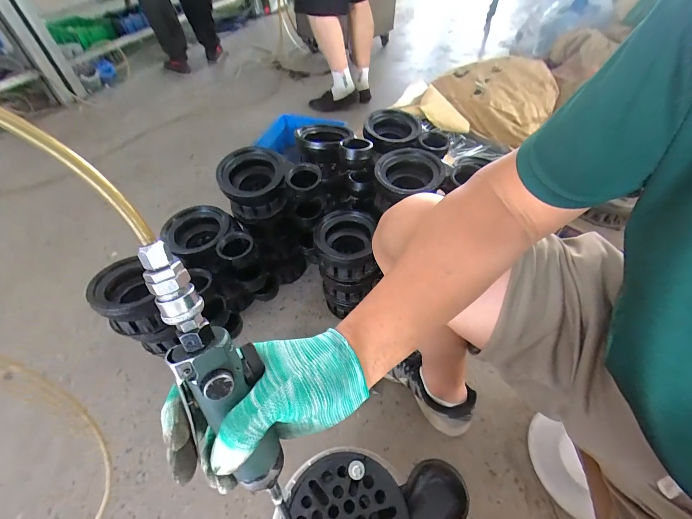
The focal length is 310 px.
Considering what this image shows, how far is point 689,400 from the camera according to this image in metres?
0.23

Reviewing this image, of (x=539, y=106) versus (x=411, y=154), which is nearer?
(x=411, y=154)

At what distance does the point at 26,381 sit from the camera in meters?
0.71

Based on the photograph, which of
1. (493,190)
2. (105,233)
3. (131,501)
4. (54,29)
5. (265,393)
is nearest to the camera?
(265,393)

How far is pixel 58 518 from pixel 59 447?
0.418 feet

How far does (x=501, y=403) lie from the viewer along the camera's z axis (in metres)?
0.68

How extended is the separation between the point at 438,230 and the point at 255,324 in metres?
0.62

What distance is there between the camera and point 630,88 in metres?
0.21

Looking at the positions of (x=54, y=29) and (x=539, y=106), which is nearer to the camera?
(x=539, y=106)

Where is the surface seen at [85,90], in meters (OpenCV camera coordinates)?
(-1.281, -0.830, 1.517)

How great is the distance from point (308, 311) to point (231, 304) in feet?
0.65

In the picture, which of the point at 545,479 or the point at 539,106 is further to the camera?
the point at 539,106

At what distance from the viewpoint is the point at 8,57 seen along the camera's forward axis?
151.4 cm

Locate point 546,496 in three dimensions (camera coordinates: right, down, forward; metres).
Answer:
(0.381, 0.450, 0.586)

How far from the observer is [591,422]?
1.183 ft

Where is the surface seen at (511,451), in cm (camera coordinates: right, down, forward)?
(33.9, 39.4, 63.0)

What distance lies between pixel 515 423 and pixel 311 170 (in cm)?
69.8

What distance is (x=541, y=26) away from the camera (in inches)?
57.32

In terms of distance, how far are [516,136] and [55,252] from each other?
1.65m

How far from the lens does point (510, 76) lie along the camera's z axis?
118.8 cm

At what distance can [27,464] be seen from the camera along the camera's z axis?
61.7 centimetres

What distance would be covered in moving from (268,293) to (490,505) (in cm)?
63.0

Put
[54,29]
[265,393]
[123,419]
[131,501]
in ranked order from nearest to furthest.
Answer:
[265,393] < [131,501] < [123,419] < [54,29]
